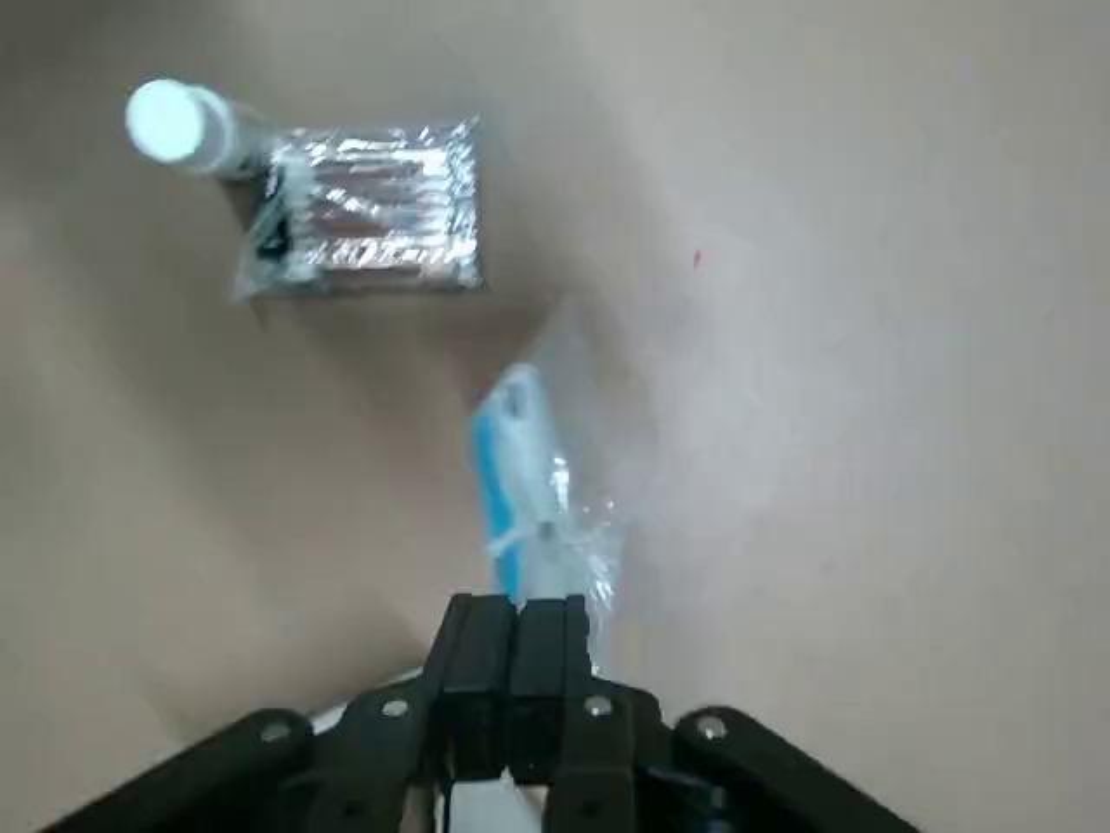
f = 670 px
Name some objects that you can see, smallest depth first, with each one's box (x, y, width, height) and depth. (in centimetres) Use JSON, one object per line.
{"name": "white bottle", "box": [125, 78, 146, 101], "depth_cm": 24.8}
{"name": "clear plastic packet", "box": [234, 120, 250, 180], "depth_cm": 30.1}

